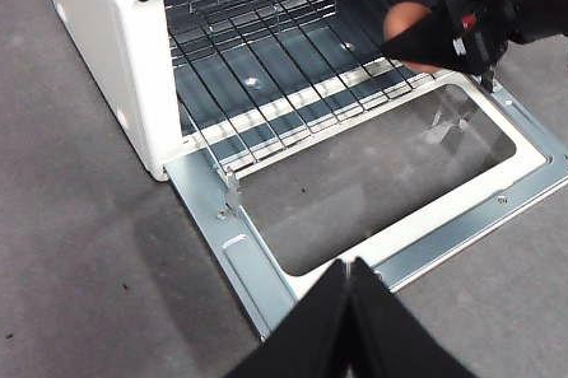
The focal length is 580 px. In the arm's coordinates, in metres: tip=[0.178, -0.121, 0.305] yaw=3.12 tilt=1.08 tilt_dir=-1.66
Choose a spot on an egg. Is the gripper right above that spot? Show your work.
Egg: pixel (404, 13)
Spot straight below the gripper: below the image
Error right in the image ≈ 0.062 m
Error up in the image ≈ 0.314 m
Image right, in the arm's axes = (cos(yaw), sin(yaw)) = (cos(3.12), sin(3.12)) = (-1.000, 0.022)
Image up, in the arm's axes = (-sin(yaw), cos(yaw)) = (-0.022, -1.000)
Move = error right × image right + error up × image up = 0.062 × (-1.000, 0.022) + 0.314 × (-0.022, -1.000) = (-0.069, -0.313) m
New position = tip + move = (0.178, -0.121) + (-0.069, -0.313) = (0.109, -0.434) m
Distance to move = √((-0.069)² + (-0.313)²) = 0.321 m
Lined up (within 0.02 m)? 0.321 ≥ 0.02, so no
